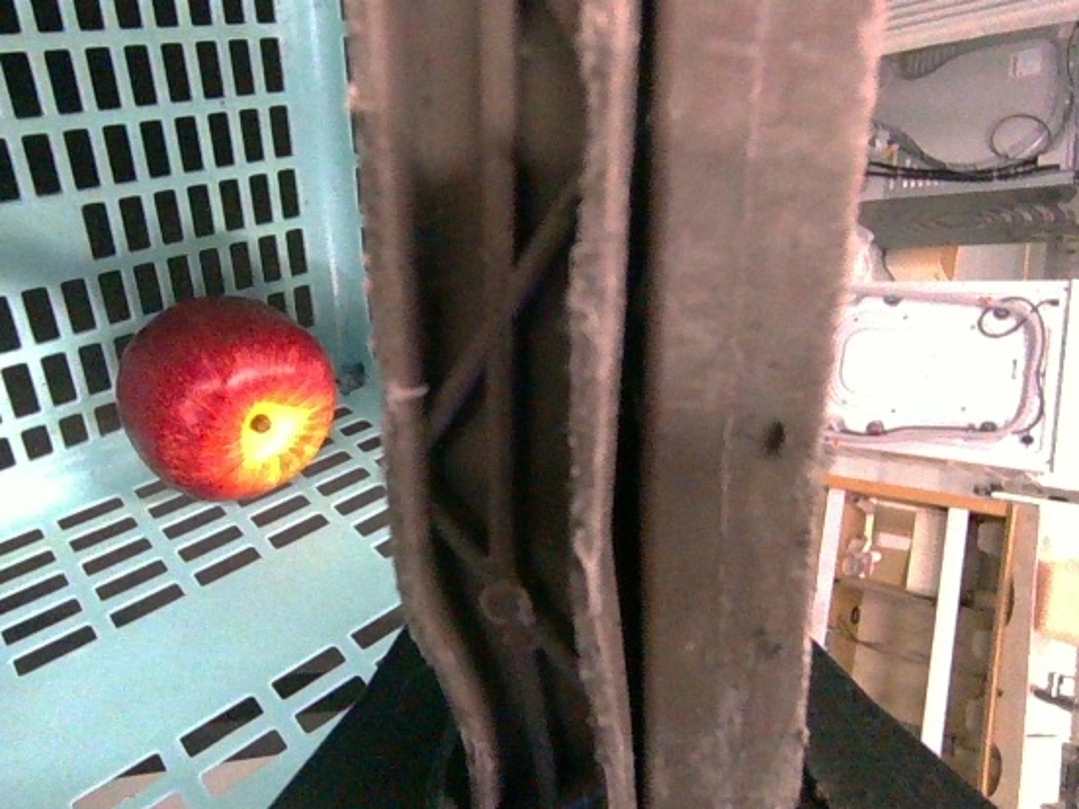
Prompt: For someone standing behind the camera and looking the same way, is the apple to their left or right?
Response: Left

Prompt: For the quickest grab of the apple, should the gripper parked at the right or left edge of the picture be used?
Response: Left

